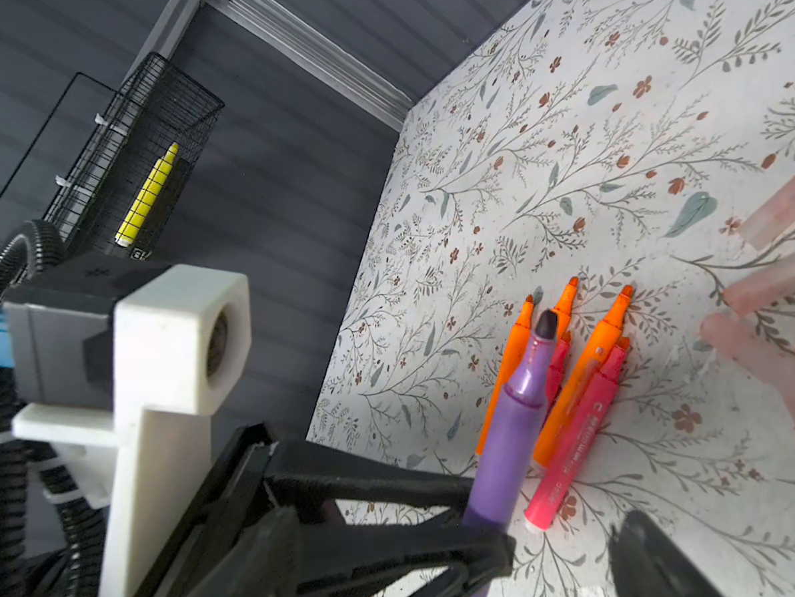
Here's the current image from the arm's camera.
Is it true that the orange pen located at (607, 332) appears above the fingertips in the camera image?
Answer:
Yes.
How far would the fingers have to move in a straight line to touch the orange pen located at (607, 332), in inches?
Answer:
I estimate 7.9 inches.
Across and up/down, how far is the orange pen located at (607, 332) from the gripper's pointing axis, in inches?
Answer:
You'd move 3.4 inches to the right and 2.3 inches down.
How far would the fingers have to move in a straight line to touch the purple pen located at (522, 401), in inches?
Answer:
I estimate 1.7 inches.
